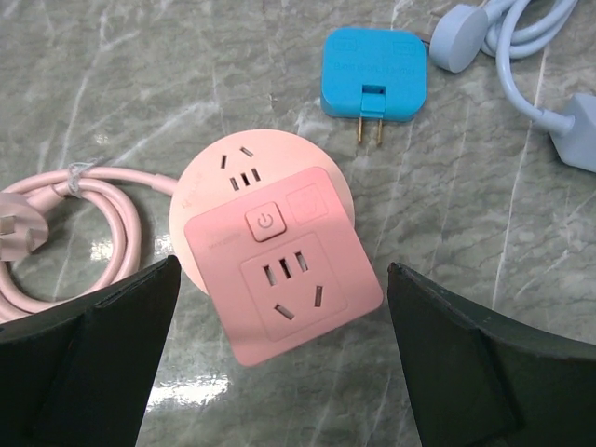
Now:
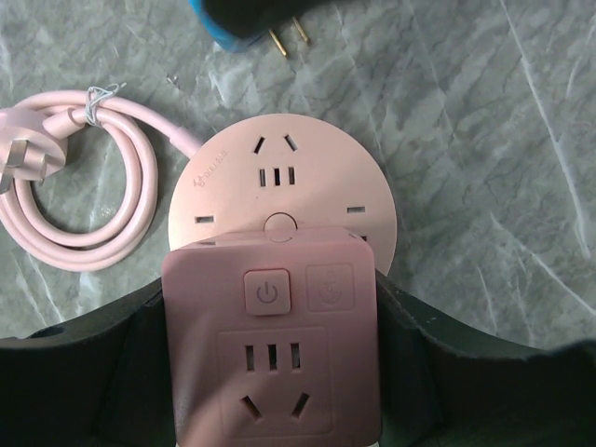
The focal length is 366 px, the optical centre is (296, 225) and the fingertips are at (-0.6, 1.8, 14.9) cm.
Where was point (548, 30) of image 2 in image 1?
[527, 247]
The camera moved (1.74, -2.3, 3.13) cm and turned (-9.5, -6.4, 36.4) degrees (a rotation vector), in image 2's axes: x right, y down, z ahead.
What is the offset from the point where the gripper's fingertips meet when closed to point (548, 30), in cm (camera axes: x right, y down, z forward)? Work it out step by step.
Same point in image 1: (527, 247)
Lens distortion: small, but the shift is too small to rely on once the turn is undone
Estimated depth ≈ 16.9 cm
Right of the camera ≈ 11.8 cm
Down from the camera ≈ -9.2 cm
From the fingertips = (right, down, depth) - fingertips = (11.8, -9.2, 16.9) - (-0.6, 1.8, 14.9) = (12.4, -11.0, 2.0) cm
Would the fingertips close on that exact spot? no
